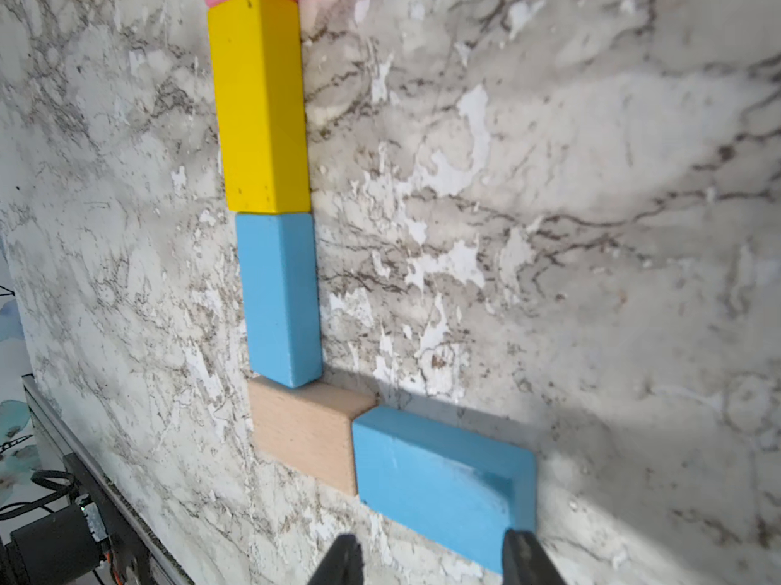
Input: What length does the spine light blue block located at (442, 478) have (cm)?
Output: 5.8
